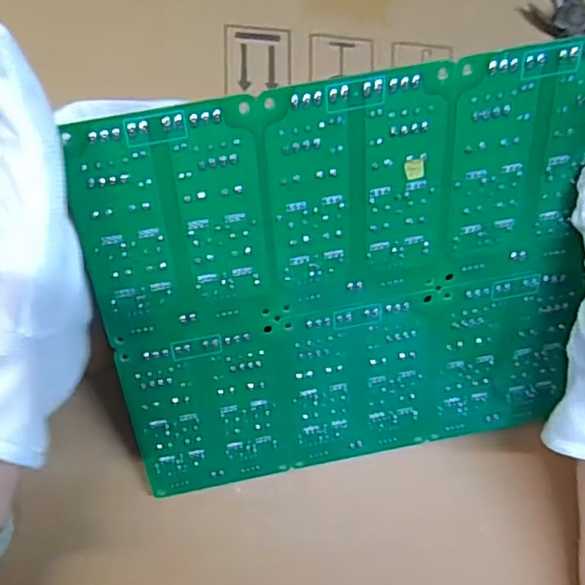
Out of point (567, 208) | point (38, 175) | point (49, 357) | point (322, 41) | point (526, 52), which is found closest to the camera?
point (38, 175)

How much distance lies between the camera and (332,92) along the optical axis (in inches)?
8.42

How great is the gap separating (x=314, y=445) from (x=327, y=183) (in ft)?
0.423

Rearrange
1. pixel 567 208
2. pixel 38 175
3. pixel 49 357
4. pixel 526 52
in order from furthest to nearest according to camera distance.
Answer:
pixel 567 208 > pixel 526 52 > pixel 49 357 > pixel 38 175

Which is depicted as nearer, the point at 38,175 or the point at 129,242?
the point at 38,175

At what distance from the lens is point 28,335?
188mm

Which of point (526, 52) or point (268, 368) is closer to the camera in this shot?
point (526, 52)

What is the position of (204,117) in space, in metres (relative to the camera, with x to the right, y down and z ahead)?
(-0.031, -0.059, 0.207)

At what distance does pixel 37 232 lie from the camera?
0.607 feet

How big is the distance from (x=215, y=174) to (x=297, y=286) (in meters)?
0.057

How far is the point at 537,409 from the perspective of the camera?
1.000 feet

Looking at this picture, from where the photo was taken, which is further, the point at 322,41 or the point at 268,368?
the point at 322,41

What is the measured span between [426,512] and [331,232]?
18.3 cm

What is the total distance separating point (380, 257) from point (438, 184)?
0.114ft

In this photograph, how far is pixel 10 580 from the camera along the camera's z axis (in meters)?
0.256

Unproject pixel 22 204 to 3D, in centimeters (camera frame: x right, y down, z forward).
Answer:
(-8.7, -2.8, 18.4)

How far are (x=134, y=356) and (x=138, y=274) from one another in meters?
0.037

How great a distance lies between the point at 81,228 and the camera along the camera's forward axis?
0.698ft

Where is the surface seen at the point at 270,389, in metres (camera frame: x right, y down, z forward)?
(-0.011, 0.044, 0.263)

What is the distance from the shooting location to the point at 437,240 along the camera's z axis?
9.80 inches

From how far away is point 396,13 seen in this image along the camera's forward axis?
1.156 ft

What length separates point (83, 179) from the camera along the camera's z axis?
0.205 m
